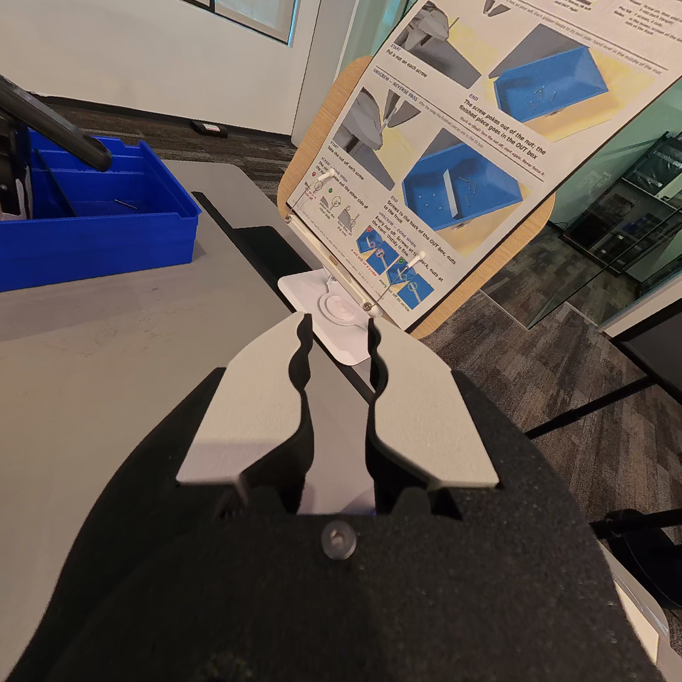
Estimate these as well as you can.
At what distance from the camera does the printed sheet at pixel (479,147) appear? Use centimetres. about 31 centimetres
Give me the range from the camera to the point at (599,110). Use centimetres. about 26 centimetres
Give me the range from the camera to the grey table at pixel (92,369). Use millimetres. about 335 millimetres
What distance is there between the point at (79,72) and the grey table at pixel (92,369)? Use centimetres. about 283 centimetres
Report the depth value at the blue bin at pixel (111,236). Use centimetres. about 38 centimetres
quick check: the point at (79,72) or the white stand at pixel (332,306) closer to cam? the white stand at pixel (332,306)
